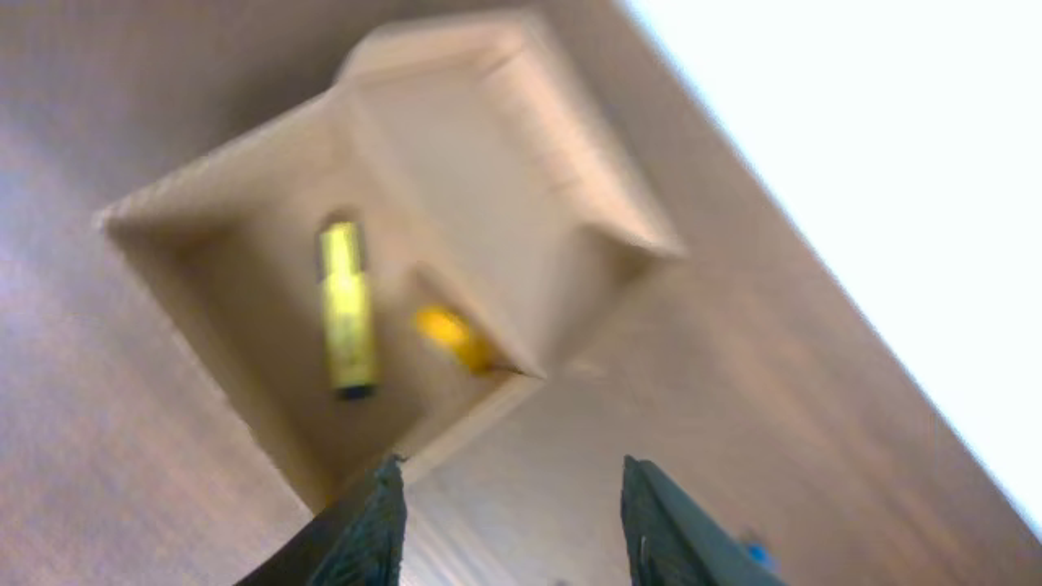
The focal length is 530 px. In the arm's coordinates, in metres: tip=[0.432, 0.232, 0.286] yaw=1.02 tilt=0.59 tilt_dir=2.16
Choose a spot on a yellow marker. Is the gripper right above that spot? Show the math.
Yellow marker: at (345, 285)
Going straight down, the gripper lands at: (406, 379)
Gap right in the picture ≈ -0.043 m
Gap up in the picture ≈ 0.065 m
Picture right, in the arm's axes = (cos(yaw), sin(yaw)) = (cos(1.02), sin(1.02)) = (0.523, 0.852)
Picture up, in the arm's axes = (-sin(yaw), cos(yaw)) = (-0.852, 0.523)
Move = gap right × picture right + gap up × picture up = -0.043 × (0.523, 0.852) + 0.065 × (-0.852, 0.523) = (-0.078, -0.003) m
New position = tip + move = (0.432, 0.232) + (-0.078, -0.003) = (0.354, 0.229) m
Length of the move = √((-0.078)² + (-0.003)²) = 0.078 m
Lined up (within 0.02 m)? 0.078 ≥ 0.02, so no
